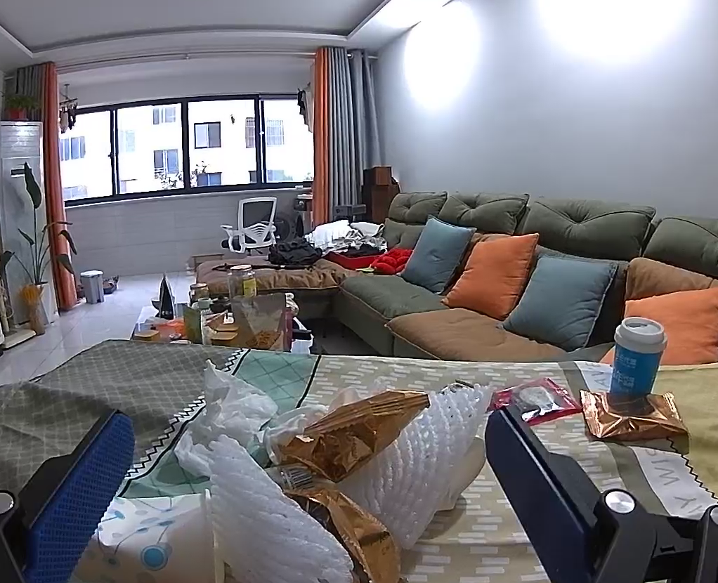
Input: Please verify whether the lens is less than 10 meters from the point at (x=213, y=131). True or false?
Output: True
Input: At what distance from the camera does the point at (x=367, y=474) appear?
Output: 0.21 meters
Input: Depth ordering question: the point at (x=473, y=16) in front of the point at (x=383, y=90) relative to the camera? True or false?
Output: True
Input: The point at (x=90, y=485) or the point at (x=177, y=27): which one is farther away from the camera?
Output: The point at (x=177, y=27)
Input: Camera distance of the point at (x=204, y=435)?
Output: 0.30 meters
